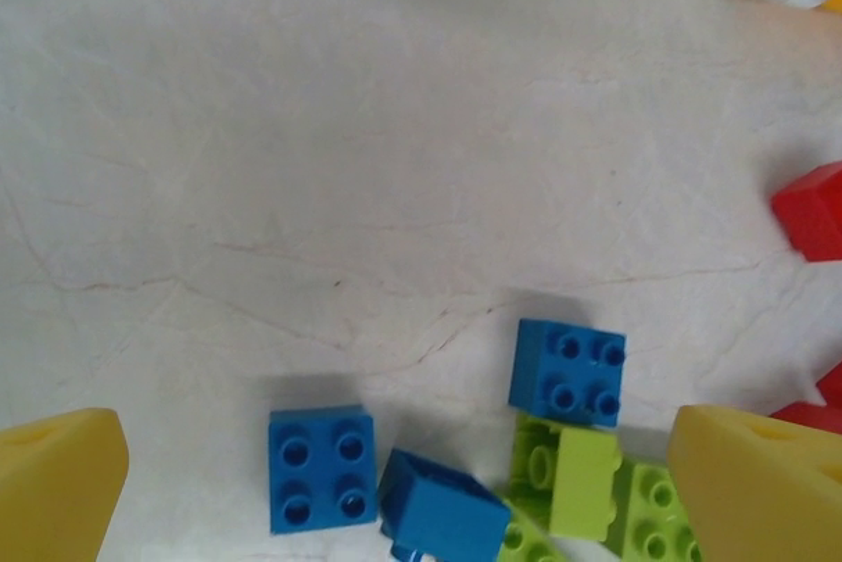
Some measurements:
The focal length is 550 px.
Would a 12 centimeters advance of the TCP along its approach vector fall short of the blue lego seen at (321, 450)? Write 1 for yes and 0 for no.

0

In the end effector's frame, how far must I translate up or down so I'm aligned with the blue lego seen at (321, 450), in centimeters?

5.5 centimeters down.

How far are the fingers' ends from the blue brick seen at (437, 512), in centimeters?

Approx. 7.8 centimeters.

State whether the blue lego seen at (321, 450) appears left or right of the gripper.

Left.

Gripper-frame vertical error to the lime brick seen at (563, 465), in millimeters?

63 millimeters down.

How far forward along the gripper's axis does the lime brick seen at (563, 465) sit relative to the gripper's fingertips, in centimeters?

Approx. 4.8 centimeters.

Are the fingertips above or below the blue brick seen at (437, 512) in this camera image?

Above.

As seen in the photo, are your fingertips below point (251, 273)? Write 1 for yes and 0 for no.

1.

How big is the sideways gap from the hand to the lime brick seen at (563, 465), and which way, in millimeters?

52 millimeters to the right.

